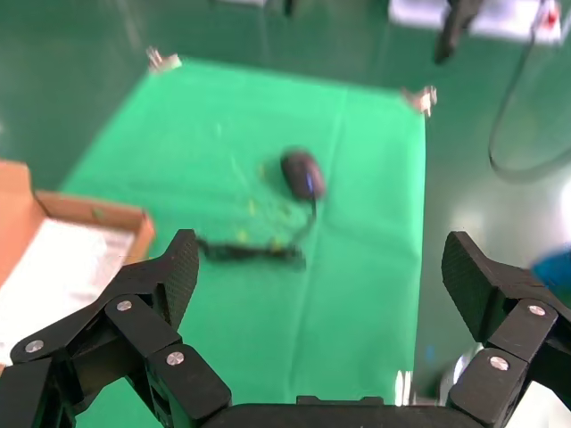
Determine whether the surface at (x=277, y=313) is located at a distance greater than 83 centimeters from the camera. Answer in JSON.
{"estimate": false}
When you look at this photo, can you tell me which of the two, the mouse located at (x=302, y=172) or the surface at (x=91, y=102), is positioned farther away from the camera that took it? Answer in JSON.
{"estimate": "surface at (x=91, y=102)"}
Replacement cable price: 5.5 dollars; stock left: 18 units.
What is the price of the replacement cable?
5.5 dollars
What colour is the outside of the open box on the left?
The open box is orange-brown.
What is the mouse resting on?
A green cloth
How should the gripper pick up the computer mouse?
Grip it gently by the sides of its body and lift slowly so the attached cable doesn't snag.
